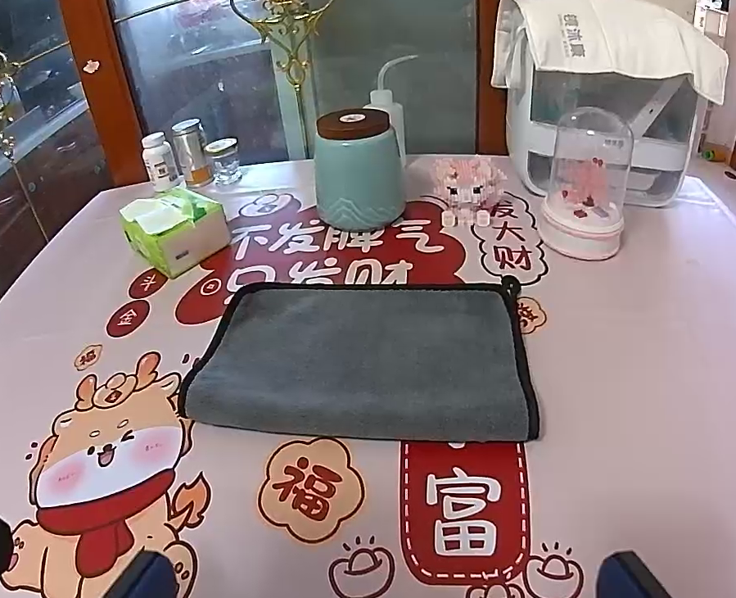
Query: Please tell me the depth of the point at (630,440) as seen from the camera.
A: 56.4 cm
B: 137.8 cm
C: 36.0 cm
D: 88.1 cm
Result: C
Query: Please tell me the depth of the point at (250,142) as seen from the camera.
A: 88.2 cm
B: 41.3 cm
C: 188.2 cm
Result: A
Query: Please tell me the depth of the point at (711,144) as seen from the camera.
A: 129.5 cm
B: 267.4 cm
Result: B
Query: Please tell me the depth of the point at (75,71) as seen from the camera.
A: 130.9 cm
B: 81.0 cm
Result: B
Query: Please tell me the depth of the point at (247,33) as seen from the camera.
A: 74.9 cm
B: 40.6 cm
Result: A
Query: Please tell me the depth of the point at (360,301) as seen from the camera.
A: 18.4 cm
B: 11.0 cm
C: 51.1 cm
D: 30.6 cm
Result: C
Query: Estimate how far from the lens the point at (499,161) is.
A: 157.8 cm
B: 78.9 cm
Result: B
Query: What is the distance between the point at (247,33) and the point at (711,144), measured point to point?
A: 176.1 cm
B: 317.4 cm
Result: B
